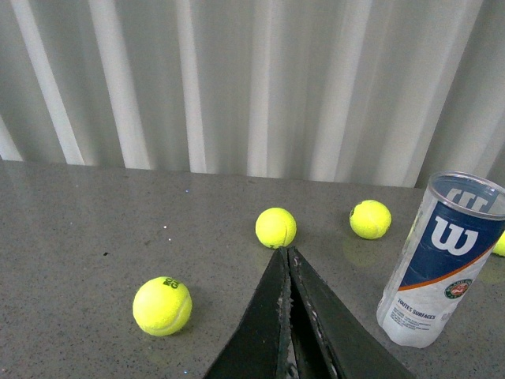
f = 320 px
1. If the arm is centered on the ball at 162,302 and needs to be centered on the can at 458,227, does it move right or left in the camera view?
Right
2. Slicing the image top to bottom at a point between the ball at 162,302 and the can at 458,227, would the can at 458,227 be in the left or right half?
Right
